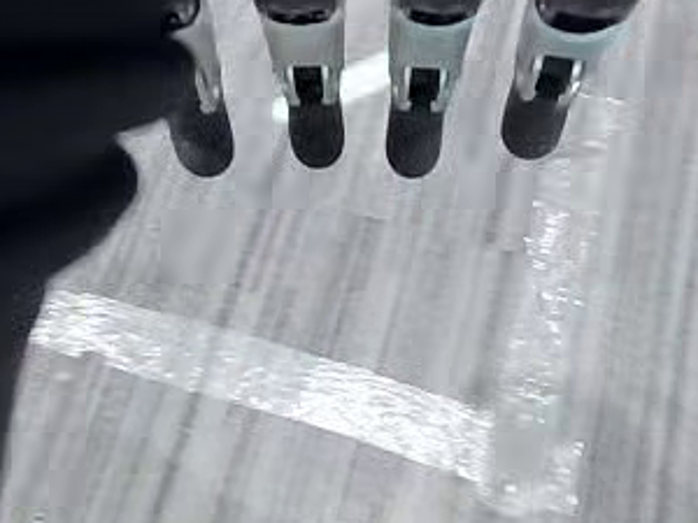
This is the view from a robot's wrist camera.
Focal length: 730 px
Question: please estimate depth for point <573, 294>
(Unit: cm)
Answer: Approximately 64.6 centimetres.

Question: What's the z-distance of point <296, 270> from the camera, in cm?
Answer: Roughly 66.1 centimetres.

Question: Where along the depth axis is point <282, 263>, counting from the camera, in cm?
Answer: Its depth is about 66.3 centimetres.

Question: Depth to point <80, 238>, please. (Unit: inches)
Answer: It's about 2.9 inches away.

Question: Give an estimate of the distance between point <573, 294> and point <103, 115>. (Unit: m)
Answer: It comes to 0.620 metres.

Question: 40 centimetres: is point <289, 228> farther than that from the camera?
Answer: Yes

